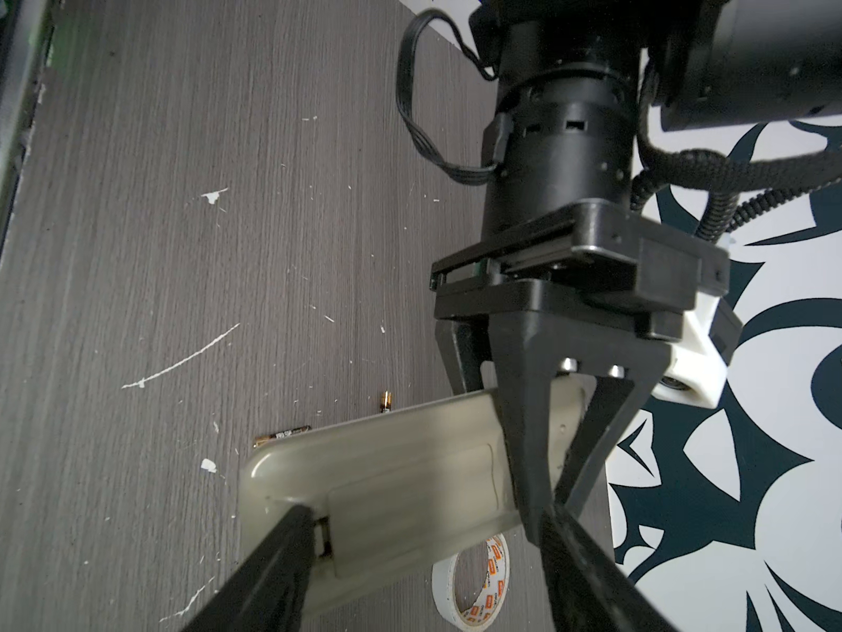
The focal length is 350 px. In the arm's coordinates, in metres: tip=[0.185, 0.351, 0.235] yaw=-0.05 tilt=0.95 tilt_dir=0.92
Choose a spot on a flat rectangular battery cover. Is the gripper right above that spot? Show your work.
Flat rectangular battery cover: at (412, 503)
Spot straight below the gripper: (393, 512)
Gap right in the image: about 0.006 m
Gap up in the image: about 0.002 m
Image right, in the arm's axes = (cos(yaw), sin(yaw)) = (cos(-0.05), sin(-0.05)) = (0.999, -0.050)
Image up, in the arm's axes = (-sin(yaw), cos(yaw)) = (0.050, 0.999)
Move = gap right * image right + gap up * image up = 0.006 * (0.999, -0.050) + 0.002 * (0.050, 0.999) = (0.006, 0.002) m
Target = tip + move = (0.185, 0.351) + (0.006, 0.002) = (0.191, 0.353) m
Distance to move = sqrt(0.006^2 + 0.002^2) = 0.006 m
Lined up (within 0.02 m)? 0.006 < 0.02, so yes
